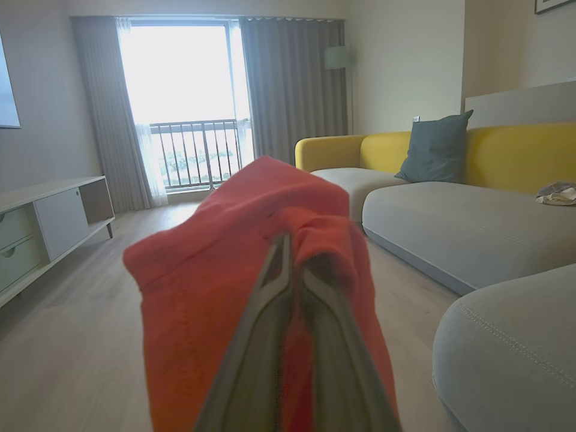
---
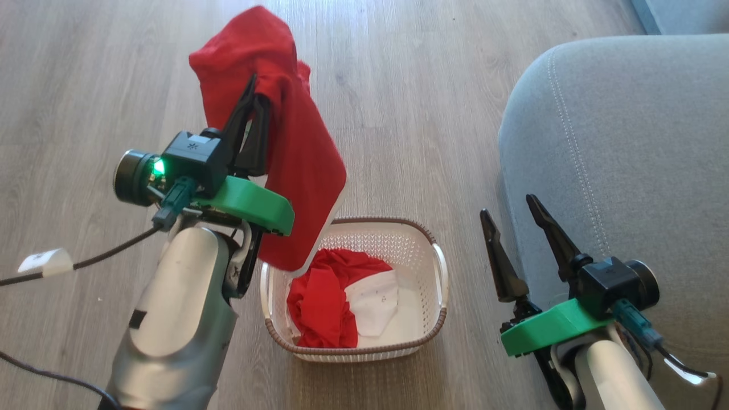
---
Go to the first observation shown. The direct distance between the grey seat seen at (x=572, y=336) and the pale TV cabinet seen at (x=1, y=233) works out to 1.77 m.
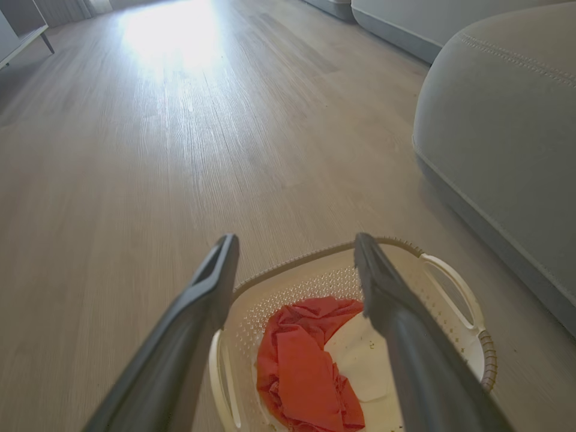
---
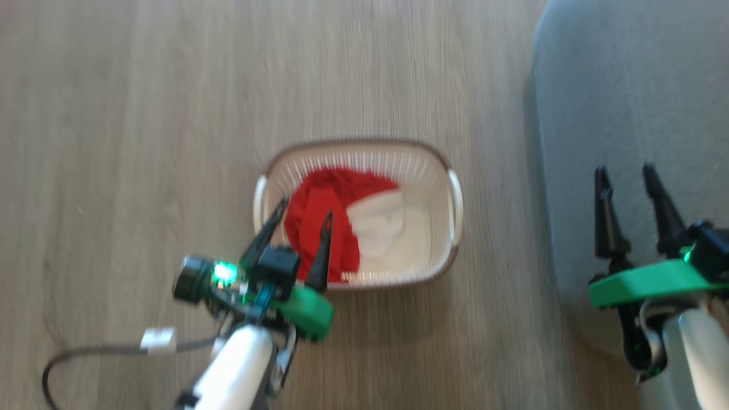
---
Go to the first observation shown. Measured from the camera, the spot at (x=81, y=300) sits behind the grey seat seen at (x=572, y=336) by 1.04 m.
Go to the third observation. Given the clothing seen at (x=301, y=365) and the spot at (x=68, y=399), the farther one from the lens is the spot at (x=68, y=399).
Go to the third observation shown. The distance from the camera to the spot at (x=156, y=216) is 0.75 m.
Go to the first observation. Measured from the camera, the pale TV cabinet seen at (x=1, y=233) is 1.20 m away.
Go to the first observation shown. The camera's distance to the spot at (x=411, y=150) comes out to 1.92 m.
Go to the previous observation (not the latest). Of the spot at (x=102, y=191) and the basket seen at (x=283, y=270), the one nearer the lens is the basket seen at (x=283, y=270).
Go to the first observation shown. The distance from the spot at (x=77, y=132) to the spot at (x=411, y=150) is 2.89 m.
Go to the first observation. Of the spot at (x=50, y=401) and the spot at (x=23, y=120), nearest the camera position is the spot at (x=50, y=401).
